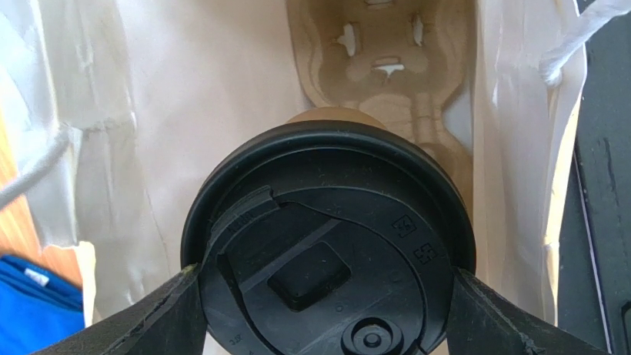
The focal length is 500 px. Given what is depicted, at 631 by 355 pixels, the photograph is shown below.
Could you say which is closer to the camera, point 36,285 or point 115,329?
point 115,329

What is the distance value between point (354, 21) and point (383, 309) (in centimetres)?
23.6

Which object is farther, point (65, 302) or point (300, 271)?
point (65, 302)

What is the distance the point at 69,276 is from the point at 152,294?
42.6 centimetres

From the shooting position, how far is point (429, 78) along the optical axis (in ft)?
1.076

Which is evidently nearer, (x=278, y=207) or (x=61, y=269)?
(x=278, y=207)

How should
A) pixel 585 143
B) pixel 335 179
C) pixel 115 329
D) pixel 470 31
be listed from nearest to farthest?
pixel 115 329 → pixel 335 179 → pixel 470 31 → pixel 585 143

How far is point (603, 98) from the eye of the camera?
0.328 metres

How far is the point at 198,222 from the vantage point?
0.142 m

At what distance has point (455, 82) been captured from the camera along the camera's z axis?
0.325 m

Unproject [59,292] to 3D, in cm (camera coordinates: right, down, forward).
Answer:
(-24.5, 11.0, 47.6)

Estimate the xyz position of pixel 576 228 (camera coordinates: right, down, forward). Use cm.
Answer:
(19.2, 3.7, 35.8)

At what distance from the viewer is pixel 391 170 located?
0.135 metres

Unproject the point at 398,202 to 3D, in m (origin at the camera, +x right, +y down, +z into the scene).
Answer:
(0.021, 0.007, 0.127)

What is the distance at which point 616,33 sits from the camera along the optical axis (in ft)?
1.036

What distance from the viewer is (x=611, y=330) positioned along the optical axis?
1.207 ft

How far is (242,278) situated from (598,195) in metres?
0.303

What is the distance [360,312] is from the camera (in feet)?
0.450

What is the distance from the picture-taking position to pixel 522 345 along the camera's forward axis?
0.088m

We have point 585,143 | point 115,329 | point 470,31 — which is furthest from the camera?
point 585,143

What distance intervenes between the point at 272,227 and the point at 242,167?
0.020 m

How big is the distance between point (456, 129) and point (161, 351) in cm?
27.0

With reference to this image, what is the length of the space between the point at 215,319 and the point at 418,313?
0.058 metres
